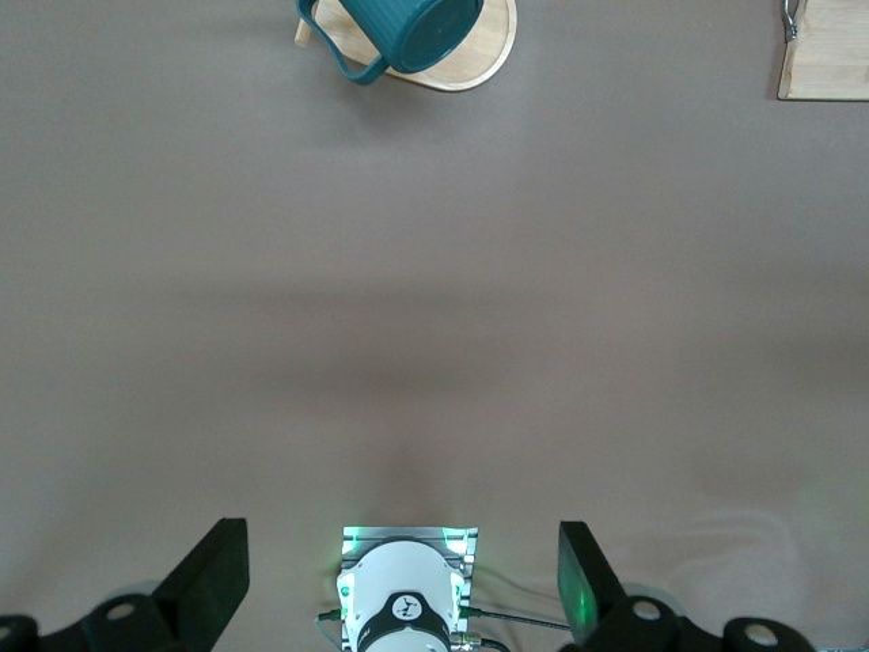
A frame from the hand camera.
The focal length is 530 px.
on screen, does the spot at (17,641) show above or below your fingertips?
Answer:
below
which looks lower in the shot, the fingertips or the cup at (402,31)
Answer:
the fingertips
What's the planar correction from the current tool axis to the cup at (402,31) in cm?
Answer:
left: 1.2 cm, then up: 22.9 cm
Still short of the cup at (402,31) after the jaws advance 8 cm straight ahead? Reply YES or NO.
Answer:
YES
